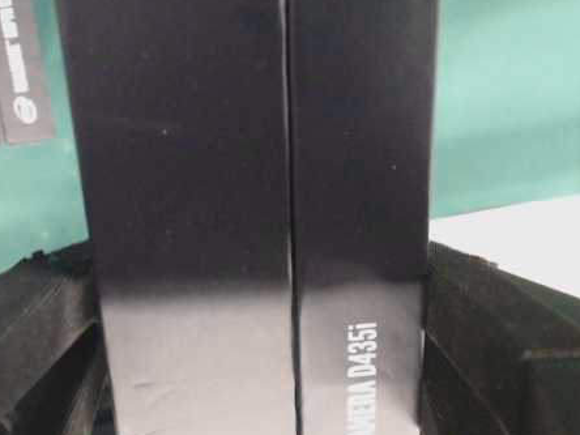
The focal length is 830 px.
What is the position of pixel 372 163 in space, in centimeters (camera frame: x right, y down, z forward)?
(1.2, -0.8, 12.0)

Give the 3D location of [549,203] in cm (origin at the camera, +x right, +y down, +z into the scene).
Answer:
(18.1, -1.0, 59.0)

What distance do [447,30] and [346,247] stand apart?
395 millimetres

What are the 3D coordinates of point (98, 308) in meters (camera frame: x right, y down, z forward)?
(-0.033, 0.016, 0.141)

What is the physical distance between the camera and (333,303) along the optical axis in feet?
0.42

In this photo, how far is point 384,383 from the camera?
135 millimetres

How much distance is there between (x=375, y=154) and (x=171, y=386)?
0.05 metres

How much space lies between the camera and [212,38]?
0.11 metres

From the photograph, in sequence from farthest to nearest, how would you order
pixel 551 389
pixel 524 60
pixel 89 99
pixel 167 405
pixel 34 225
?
pixel 524 60 > pixel 34 225 > pixel 167 405 > pixel 89 99 > pixel 551 389

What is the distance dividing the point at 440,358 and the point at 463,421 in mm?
11

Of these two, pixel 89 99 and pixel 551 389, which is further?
pixel 89 99

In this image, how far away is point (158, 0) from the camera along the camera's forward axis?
0.10 meters

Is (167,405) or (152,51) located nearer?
(152,51)

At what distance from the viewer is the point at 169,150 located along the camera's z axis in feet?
0.38

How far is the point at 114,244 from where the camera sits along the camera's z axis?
121 mm

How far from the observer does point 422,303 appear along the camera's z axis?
0.432 feet

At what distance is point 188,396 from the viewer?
5.21 inches

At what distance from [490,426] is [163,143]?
0.215 ft

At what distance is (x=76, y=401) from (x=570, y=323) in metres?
0.08

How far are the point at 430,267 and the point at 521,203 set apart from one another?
462 mm

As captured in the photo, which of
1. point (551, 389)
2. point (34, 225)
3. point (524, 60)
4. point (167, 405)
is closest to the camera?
point (551, 389)

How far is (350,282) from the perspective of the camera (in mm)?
128

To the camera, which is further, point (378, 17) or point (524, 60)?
point (524, 60)
